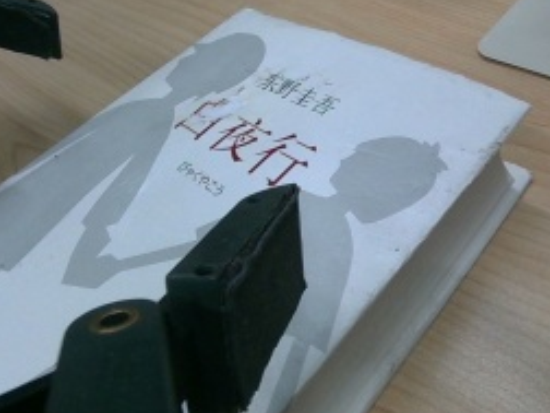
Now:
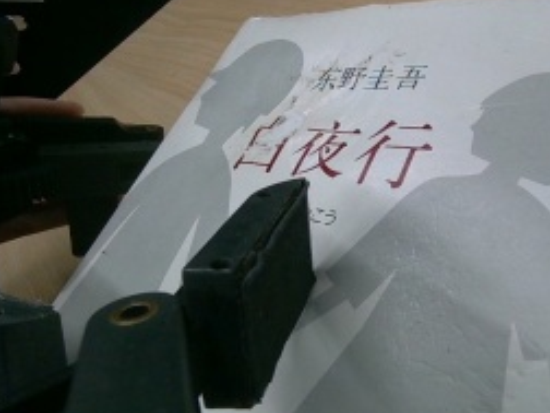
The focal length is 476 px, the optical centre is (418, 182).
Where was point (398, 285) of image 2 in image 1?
hidden
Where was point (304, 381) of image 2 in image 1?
hidden
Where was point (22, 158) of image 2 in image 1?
out of view
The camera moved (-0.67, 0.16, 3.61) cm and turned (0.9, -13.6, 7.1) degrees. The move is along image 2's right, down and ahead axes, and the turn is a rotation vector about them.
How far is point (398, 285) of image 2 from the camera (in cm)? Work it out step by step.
In image 1: hidden, so can't triangulate
Estimated depth ≈ 8.9 cm
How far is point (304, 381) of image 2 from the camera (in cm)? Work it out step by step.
In image 1: hidden, so can't triangulate
Estimated depth ≈ 8.5 cm
